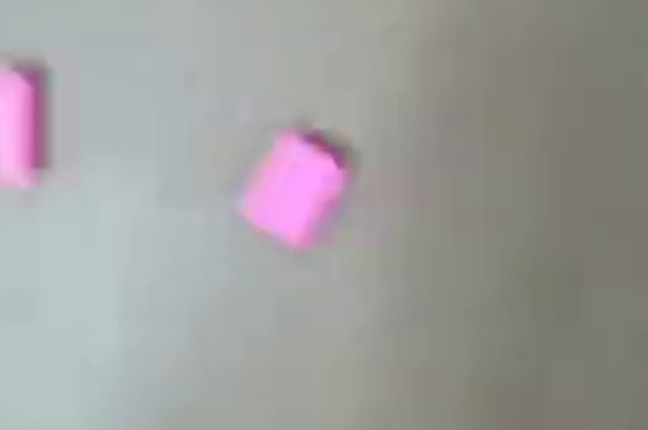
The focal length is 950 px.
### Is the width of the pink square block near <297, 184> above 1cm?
Yes

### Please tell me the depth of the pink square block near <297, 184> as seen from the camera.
32.8cm

